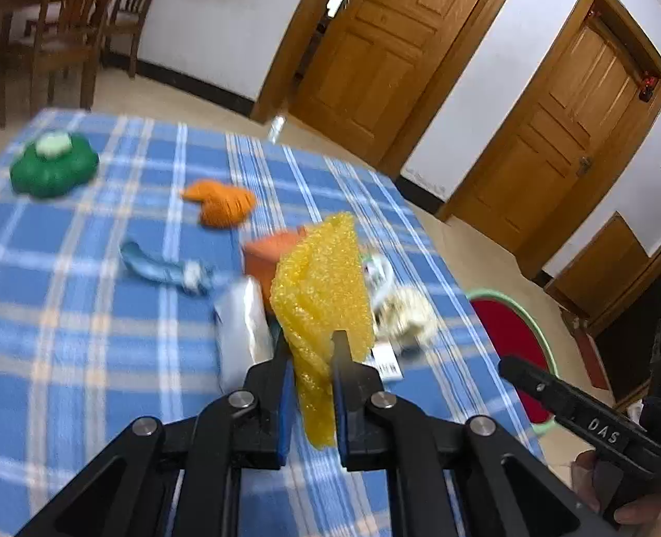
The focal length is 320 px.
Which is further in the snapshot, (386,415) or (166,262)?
(166,262)

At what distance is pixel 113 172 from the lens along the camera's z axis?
0.255m

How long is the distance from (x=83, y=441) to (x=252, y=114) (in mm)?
2011

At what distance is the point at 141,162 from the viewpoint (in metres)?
0.284

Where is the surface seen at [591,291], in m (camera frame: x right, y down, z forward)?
(2.183, 0.216, 2.004)

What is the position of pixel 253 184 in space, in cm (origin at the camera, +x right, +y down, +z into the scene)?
(-8.6, -9.3, 34.1)

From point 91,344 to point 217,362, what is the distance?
3.34 inches

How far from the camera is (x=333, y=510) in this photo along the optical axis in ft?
0.502

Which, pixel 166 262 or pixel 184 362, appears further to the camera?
pixel 166 262

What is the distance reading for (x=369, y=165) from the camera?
2070 millimetres

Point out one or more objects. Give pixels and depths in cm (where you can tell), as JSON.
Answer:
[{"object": "blue plaid tablecloth", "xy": [36, 308]}, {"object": "yellow foam net sheet", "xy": [321, 287]}, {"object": "green lid", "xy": [54, 167], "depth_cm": 19.0}, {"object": "blue scoop", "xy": [155, 266], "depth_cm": 20.5}, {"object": "red bin", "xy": [514, 328], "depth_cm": 48.1}]

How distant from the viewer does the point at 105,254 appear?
198 mm

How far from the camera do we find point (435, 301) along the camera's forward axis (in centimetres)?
34.1

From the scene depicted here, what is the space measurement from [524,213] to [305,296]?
8.105 feet

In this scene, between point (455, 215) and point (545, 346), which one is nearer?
point (545, 346)

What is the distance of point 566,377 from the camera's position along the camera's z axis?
57.74 inches

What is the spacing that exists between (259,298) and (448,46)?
1980 mm

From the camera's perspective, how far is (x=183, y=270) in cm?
21.3
